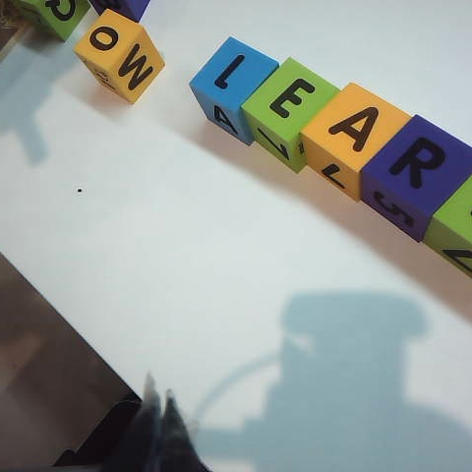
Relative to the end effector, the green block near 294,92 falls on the right.
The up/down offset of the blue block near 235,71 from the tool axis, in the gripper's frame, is 1.0 centimeters up.
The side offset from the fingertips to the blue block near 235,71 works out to 2.7 centimeters right.
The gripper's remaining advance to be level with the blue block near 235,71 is 29.1 centimeters.
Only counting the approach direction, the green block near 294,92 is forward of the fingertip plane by 26.1 centimeters.
